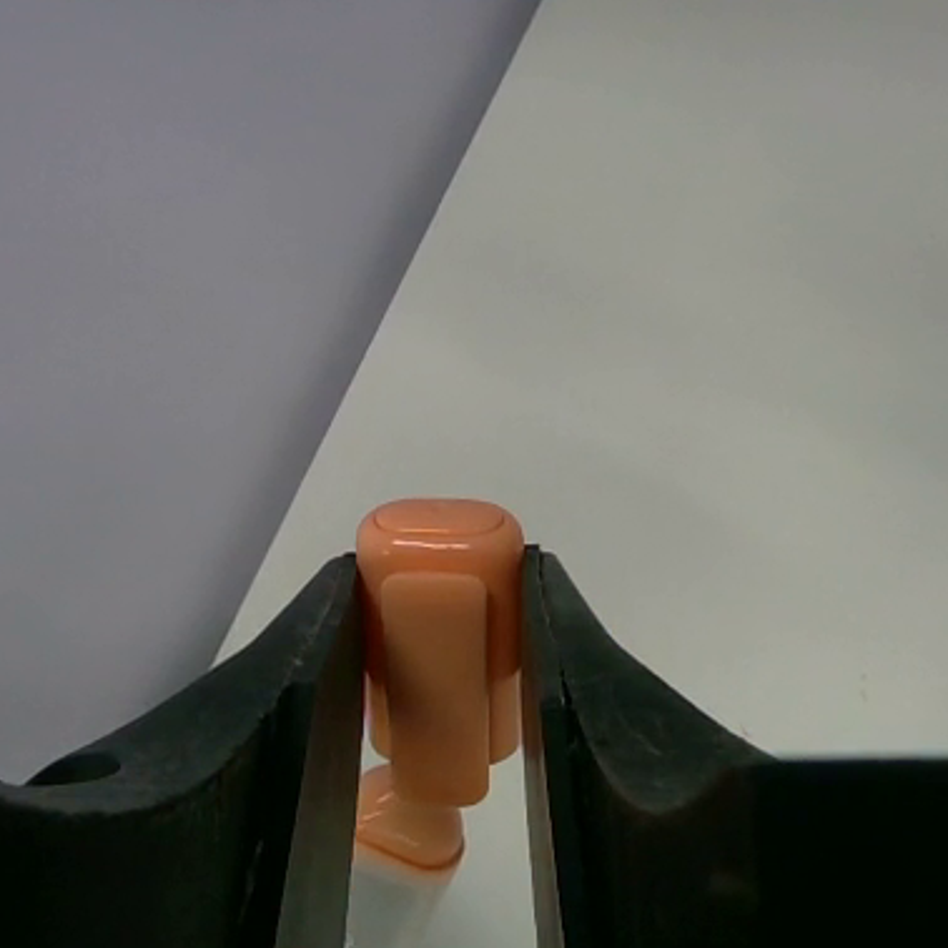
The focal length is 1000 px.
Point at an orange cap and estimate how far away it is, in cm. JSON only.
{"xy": [440, 558], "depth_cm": 13.4}
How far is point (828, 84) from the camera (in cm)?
45.0
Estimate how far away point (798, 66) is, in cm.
46.4
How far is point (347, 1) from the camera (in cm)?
55.9
